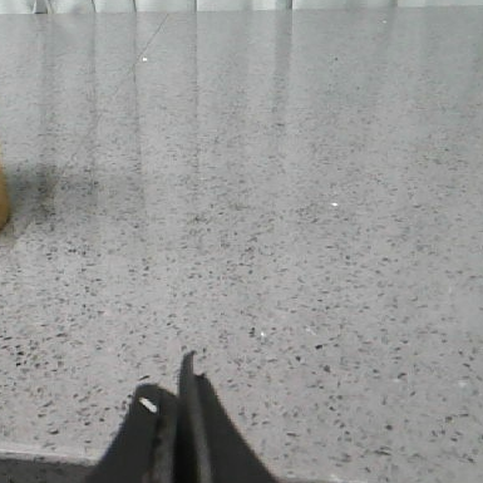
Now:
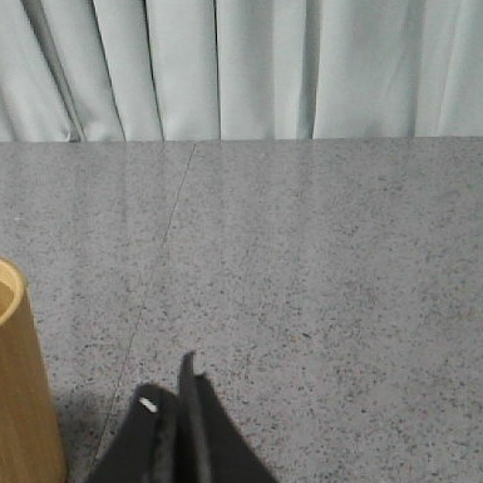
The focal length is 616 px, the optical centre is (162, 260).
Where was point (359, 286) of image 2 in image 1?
[338, 95]
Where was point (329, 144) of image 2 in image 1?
[309, 14]
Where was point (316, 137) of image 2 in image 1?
[296, 8]
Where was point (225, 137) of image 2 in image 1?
[200, 8]
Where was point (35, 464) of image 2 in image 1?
out of view
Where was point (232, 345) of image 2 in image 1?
[200, 134]
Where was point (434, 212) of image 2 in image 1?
[417, 51]
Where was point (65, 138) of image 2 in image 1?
[31, 10]
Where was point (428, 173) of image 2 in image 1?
[411, 29]
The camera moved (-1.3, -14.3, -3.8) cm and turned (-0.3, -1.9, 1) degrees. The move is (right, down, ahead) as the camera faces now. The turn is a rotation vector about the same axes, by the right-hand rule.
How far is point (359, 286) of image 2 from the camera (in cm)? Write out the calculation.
Match in image 1: (338, 95)
Lens distortion: small
With the camera's turn undone = (338, 95) rotated by (0.3, 1.9, -1) degrees = (358, 87)
Disparity in y = 87 - 286 = -199 px
Pixels from centre = 87 - 260 = -173 px
Depth = (focal length * move down - pixels from centre * move ahead) / disparity = (616 * (-14.3) - (-173) * (-3.8)) / (-199) = (-8808.8 - 657.4) / (-199) = -9466.2 / (-199) = 47.6 cm
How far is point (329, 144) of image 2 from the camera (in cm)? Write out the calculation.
Match in image 1: (309, 14)
Lens distortion: small
With the camera's turn undone = (309, 14) rotated by (0.3, 1.9, -1) degrees = (327, 5)
Disparity in y = 5 - 144 = -139 px
Pixels from centre = 5 - 260 = -255 px
Depth = (focal length * move down - pixels from centre * move ahead) / disparity = (616 * (-14.3) - (-255) * (-3.8)) / (-139) = (-8808.8 - 969) / (-139) = -9777.8 / (-139) = 70.3 cm
